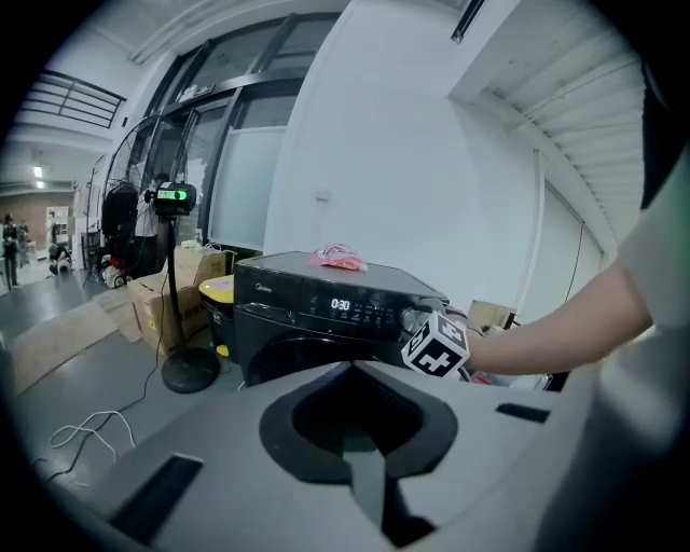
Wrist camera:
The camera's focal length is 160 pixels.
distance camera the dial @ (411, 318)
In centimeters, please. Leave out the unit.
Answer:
36.3
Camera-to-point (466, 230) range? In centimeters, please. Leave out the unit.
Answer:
102.9
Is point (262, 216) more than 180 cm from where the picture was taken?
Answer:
No
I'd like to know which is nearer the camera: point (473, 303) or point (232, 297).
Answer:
point (232, 297)
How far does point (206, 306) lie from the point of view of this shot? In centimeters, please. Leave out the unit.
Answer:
86.1
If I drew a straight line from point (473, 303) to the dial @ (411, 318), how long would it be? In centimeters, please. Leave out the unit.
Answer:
118.5
